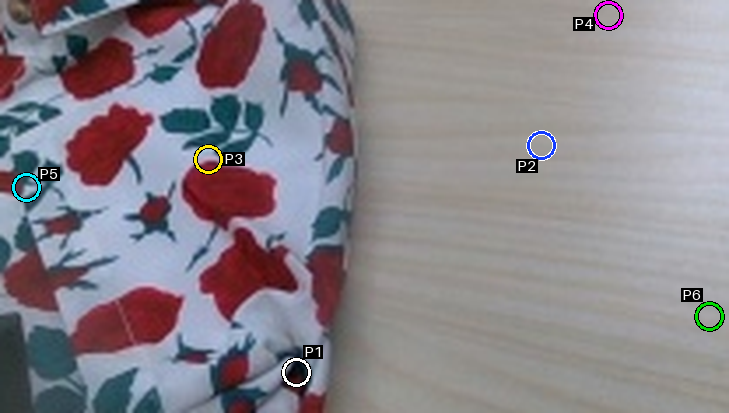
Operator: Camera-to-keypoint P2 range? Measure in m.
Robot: 0.256m from the camera.
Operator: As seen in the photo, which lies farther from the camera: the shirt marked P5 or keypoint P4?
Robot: Probably keypoint P4.
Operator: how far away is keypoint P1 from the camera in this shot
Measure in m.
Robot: 0.182m or so.
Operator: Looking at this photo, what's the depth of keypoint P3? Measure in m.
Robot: Close to 0.237m.
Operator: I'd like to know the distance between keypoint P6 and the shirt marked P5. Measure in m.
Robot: Roughly 0.210m in a straight line.
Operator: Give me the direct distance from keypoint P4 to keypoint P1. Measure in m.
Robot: Roughly 0.208m in a straight line.
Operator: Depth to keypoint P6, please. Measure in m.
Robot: It's about 0.199m away.
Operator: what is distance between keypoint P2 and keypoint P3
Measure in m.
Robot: Best guess: 0.108m.
